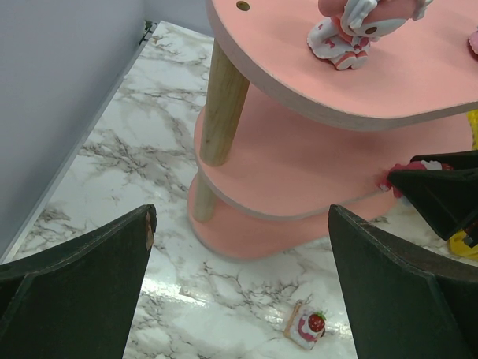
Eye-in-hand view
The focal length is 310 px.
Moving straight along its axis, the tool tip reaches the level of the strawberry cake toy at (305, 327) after 22 millimetres.
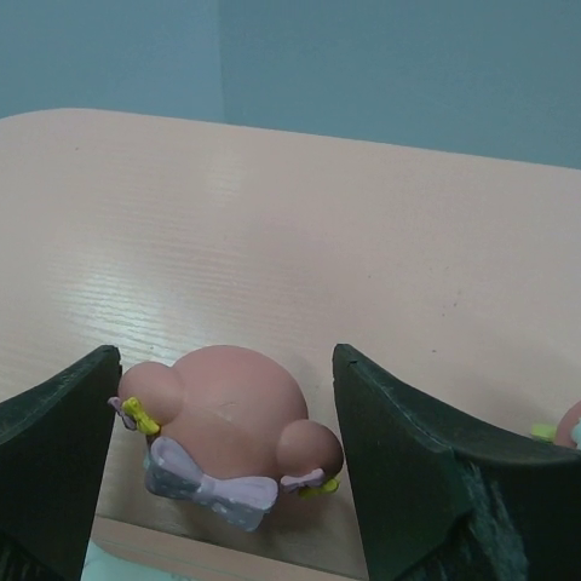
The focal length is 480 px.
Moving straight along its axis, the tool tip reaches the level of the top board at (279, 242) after 62 millimetres.
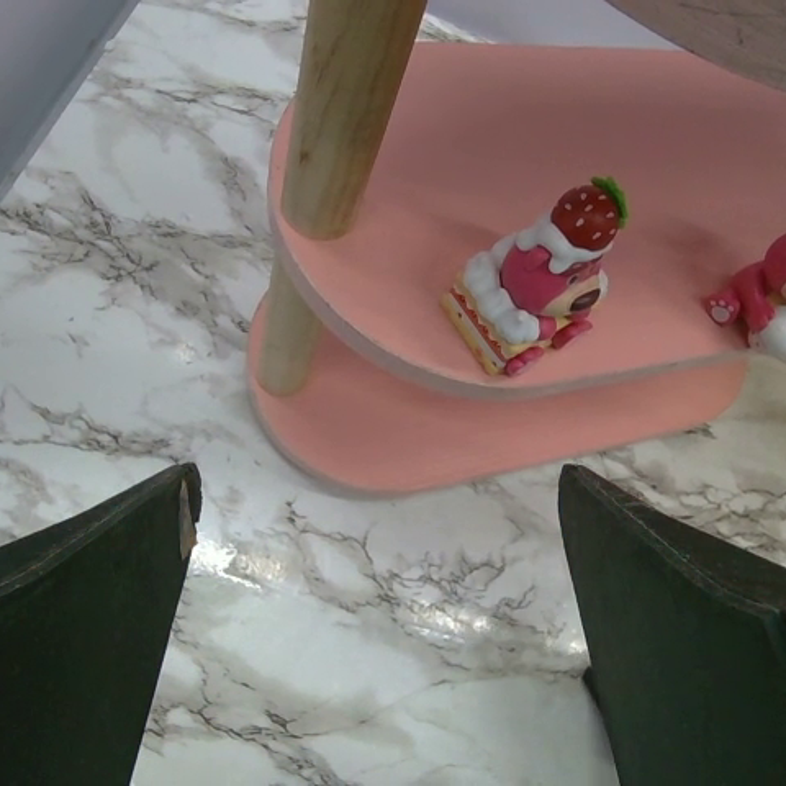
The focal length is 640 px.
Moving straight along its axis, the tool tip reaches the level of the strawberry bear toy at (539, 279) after 85 millimetres.
